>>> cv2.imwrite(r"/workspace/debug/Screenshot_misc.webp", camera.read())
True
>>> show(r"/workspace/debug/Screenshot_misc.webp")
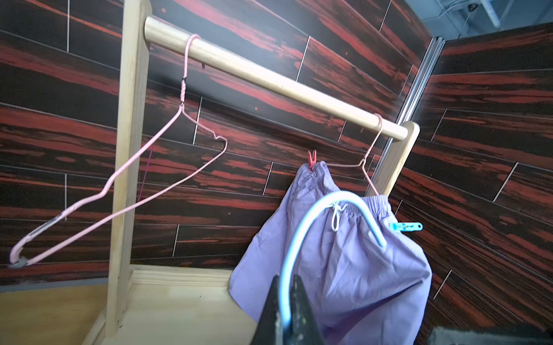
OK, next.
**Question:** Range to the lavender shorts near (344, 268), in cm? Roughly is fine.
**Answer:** 38 centimetres

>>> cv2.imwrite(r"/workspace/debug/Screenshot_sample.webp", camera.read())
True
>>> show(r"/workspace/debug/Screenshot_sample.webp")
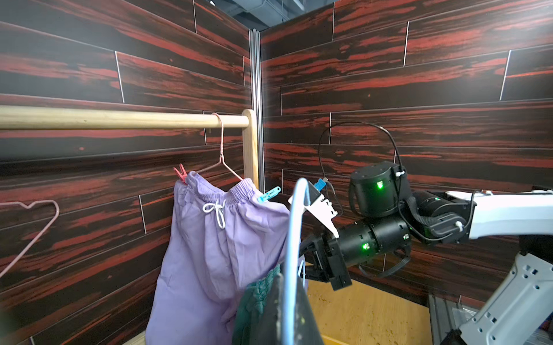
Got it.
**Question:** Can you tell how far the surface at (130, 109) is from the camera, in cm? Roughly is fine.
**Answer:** 49 centimetres

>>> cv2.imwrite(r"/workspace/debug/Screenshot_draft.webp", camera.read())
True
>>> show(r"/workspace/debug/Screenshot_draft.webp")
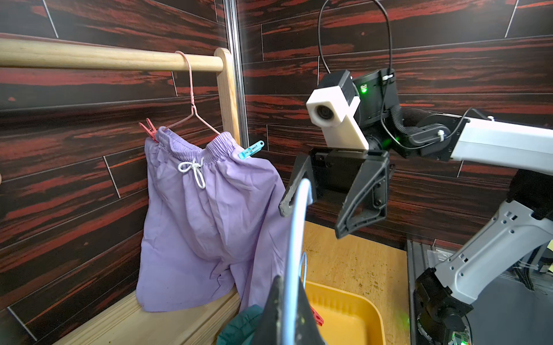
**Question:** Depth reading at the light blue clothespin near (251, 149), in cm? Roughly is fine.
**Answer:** 38 centimetres

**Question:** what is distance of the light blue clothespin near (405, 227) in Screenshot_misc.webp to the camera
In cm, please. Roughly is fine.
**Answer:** 34 centimetres

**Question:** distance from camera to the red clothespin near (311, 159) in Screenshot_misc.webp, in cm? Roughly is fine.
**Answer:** 54 centimetres

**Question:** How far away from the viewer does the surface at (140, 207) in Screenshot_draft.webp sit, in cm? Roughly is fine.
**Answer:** 55 centimetres

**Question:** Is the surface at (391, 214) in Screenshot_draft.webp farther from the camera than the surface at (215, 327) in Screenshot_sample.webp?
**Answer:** yes

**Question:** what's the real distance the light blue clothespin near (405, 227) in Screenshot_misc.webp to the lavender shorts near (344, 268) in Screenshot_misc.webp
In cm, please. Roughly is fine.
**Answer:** 13 centimetres

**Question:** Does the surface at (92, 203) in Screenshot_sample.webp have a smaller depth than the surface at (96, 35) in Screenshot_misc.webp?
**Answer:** no

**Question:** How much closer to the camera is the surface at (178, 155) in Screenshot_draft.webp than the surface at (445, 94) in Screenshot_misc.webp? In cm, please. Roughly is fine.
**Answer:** 25 centimetres

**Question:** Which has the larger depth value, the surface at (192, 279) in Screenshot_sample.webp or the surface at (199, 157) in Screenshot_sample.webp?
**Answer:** the surface at (199, 157) in Screenshot_sample.webp

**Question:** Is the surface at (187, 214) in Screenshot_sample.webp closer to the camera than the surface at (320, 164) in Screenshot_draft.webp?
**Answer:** no

